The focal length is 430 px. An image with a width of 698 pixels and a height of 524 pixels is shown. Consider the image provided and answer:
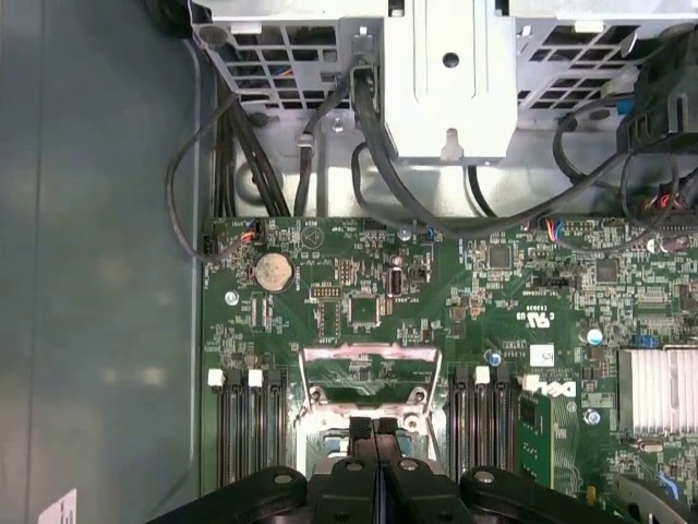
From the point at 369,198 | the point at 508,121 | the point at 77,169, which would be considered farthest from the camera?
the point at 369,198

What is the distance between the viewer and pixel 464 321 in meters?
0.234

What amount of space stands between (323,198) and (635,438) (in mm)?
215

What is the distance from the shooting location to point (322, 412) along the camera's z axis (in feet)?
0.750

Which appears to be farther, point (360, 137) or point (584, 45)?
point (360, 137)

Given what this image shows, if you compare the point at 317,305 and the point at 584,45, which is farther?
the point at 317,305

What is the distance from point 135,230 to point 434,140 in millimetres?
120

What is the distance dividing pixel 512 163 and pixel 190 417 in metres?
0.228

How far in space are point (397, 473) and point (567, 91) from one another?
20.8 cm

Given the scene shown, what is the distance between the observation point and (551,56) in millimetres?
187

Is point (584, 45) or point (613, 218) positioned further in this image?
point (613, 218)

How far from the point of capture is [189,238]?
0.734 feet

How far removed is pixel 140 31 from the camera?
17.2 cm

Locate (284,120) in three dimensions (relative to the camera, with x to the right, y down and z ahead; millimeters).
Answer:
(-37, -87, 258)

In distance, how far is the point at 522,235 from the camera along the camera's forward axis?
23.6 cm

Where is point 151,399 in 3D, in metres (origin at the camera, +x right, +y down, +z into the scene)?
(-0.084, 0.056, 0.184)

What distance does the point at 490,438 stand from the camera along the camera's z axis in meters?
0.228

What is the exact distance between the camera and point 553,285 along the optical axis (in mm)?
233

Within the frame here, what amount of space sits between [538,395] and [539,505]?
0.126 m

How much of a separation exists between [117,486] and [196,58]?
20.6cm

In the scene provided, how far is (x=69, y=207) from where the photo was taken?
0.127 metres

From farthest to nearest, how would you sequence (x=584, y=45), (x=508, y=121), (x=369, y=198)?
(x=369, y=198) → (x=584, y=45) → (x=508, y=121)

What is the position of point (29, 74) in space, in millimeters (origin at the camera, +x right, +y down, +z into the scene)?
(-82, -49, 110)
